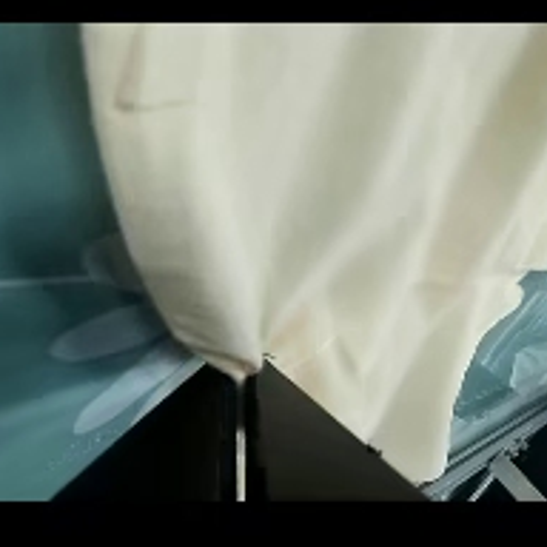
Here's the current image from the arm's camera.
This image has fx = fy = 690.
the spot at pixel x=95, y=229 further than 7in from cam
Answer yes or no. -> no
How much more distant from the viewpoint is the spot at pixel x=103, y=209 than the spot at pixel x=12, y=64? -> 1.0in
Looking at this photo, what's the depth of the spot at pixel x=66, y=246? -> 4.7in
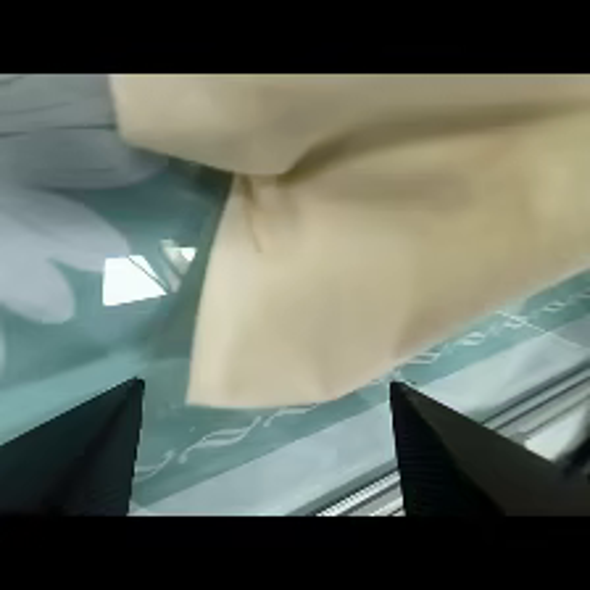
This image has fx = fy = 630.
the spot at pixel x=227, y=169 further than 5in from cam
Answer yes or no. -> yes
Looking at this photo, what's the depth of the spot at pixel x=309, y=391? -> 8.7in
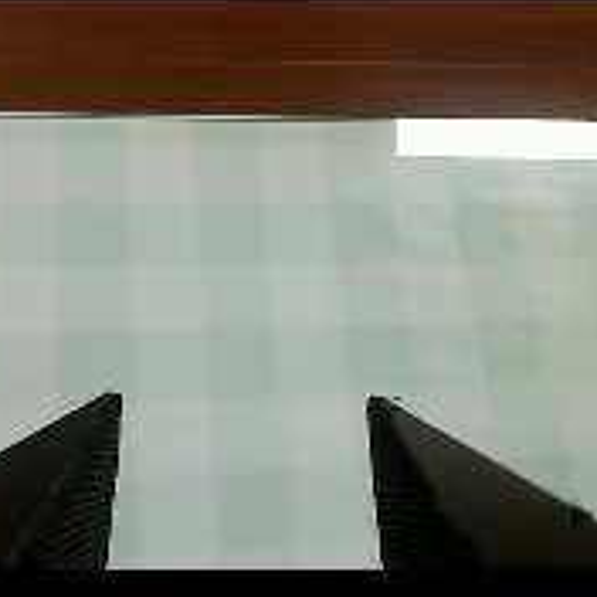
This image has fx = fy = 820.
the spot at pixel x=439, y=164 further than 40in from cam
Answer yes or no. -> no
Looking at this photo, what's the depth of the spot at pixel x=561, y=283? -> 19.5in
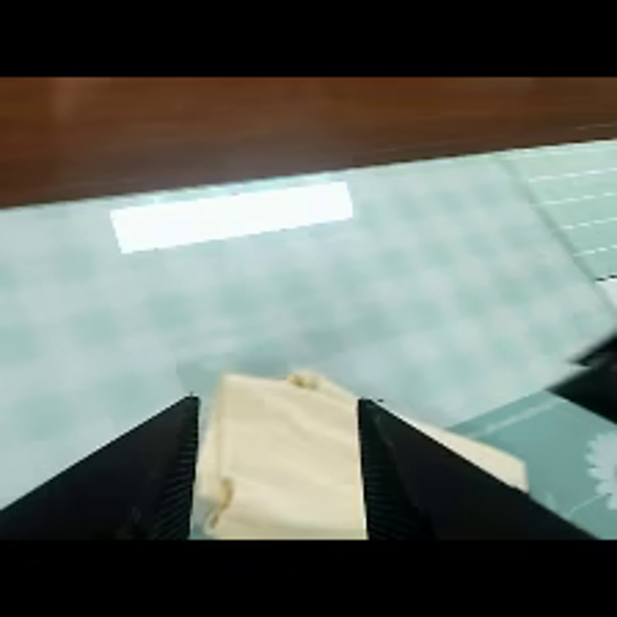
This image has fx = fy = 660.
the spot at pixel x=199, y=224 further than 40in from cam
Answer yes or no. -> no
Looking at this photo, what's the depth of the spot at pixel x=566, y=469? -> 29.9in
